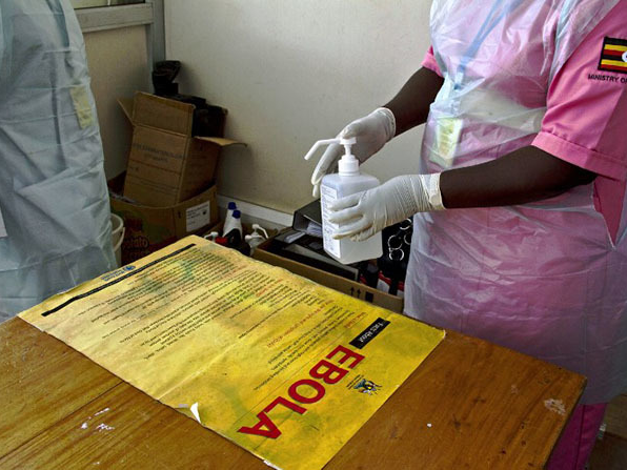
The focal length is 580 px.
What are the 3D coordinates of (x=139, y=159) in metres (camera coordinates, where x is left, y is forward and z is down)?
(0.77, 2.61, -0.34)

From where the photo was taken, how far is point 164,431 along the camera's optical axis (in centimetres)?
70

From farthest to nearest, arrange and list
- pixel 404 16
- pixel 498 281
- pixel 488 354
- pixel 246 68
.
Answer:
1. pixel 246 68
2. pixel 404 16
3. pixel 498 281
4. pixel 488 354

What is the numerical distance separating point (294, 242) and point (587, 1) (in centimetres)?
140

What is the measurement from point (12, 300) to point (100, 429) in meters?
1.03

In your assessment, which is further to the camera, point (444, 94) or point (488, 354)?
point (444, 94)

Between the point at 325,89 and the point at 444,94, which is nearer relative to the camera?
the point at 444,94

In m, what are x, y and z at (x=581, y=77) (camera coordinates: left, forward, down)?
(-0.39, 0.83, -0.23)

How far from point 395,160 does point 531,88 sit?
4.42 feet

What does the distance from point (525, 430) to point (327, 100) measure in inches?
73.1

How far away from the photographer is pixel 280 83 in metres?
2.48

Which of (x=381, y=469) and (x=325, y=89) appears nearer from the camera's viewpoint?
(x=381, y=469)

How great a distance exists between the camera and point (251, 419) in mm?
714

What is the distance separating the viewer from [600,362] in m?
1.11

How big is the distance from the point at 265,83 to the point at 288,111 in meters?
0.16

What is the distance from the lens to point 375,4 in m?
2.13

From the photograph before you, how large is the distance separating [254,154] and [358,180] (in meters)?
1.77

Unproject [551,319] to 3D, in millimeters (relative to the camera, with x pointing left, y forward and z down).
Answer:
(-432, 1049, 153)

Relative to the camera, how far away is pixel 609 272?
41.0 inches

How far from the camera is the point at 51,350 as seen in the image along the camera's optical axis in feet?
2.74

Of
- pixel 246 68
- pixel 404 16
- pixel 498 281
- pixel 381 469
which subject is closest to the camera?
pixel 381 469

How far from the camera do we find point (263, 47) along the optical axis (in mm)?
2469

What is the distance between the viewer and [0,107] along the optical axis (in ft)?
4.67
